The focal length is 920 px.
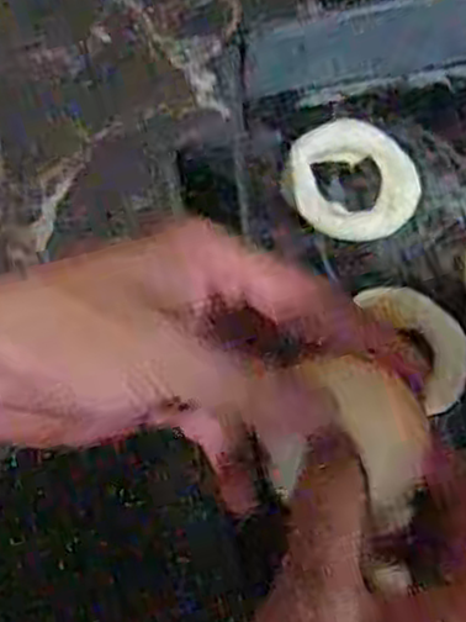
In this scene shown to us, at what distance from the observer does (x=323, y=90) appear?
2.108 ft

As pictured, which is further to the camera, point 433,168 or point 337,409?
point 433,168

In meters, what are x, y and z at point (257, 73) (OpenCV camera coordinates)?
(0.015, -0.159, 0.632)

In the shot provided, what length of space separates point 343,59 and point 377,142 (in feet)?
0.210

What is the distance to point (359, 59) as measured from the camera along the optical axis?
634 mm

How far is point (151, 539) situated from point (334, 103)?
0.402m

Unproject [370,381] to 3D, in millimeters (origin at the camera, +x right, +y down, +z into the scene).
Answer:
(46, 24, 313)

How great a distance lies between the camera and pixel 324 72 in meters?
0.636

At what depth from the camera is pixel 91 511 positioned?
326 millimetres

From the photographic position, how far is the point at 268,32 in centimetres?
62.1

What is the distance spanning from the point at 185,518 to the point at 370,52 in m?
0.407

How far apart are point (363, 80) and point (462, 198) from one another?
0.107m

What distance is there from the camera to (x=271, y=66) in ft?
2.069

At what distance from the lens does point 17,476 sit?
317 mm

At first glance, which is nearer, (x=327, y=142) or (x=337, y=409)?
(x=337, y=409)

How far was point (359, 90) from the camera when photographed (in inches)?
25.61

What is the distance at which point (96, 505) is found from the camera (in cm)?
32.5

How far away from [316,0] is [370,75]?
0.064 m

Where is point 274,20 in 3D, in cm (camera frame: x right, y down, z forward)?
(2.6, -19.0, 61.7)

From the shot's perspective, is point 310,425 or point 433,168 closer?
point 310,425

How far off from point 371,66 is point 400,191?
0.300 feet
